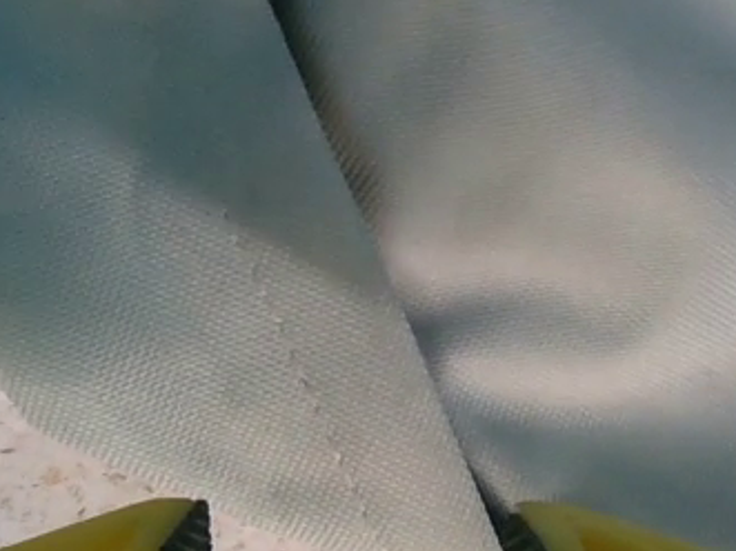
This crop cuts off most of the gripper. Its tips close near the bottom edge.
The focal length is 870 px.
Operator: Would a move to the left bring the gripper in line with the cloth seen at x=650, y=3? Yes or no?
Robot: no
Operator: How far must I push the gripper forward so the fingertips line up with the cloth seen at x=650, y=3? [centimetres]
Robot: approximately 6.0 centimetres
